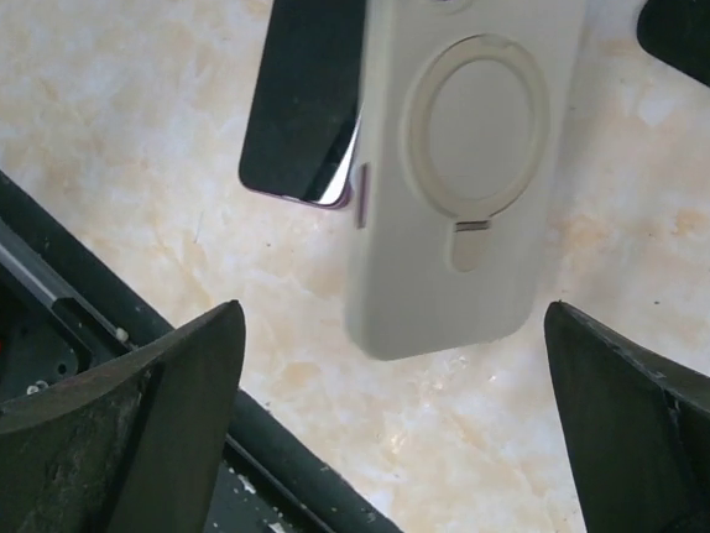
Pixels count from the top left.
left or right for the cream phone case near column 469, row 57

right

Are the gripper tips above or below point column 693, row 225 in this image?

below

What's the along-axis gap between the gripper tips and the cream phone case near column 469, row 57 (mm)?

59

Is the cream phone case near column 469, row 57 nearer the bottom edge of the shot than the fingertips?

no

